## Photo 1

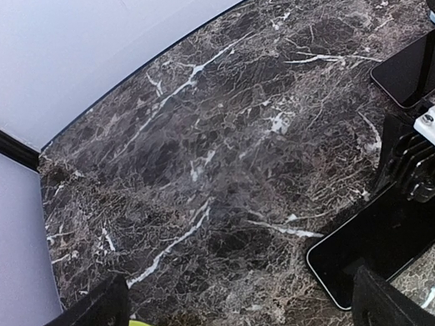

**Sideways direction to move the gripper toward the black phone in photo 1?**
right

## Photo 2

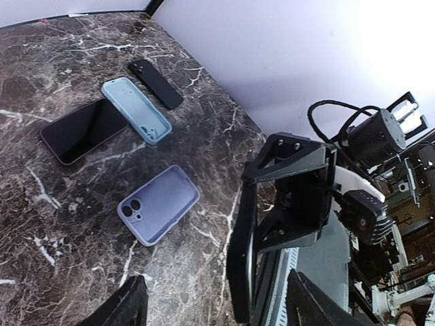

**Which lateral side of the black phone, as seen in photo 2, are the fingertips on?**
right

